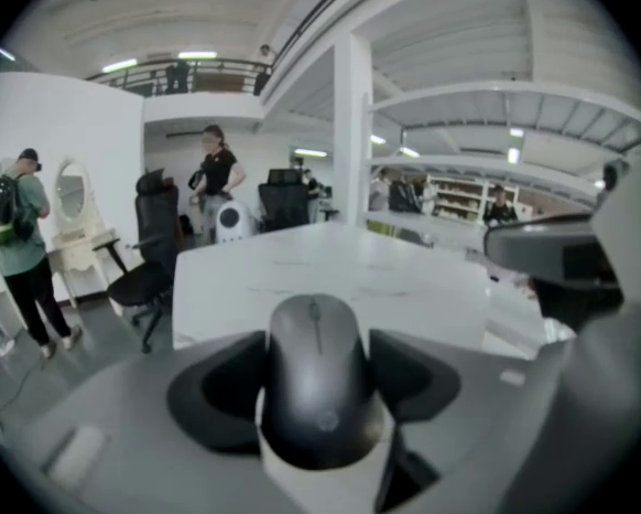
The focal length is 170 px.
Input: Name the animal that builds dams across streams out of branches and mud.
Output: The beaver builds dams out of branches and mud.
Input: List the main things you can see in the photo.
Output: In view are a computer mouse, a white table, black office chairs, a vanity with an oval mirror, white metal racks, a pillar and several people.
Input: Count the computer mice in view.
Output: There is one computer mouse.
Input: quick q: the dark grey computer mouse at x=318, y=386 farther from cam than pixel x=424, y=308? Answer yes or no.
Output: No
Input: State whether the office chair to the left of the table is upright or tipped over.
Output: Upright
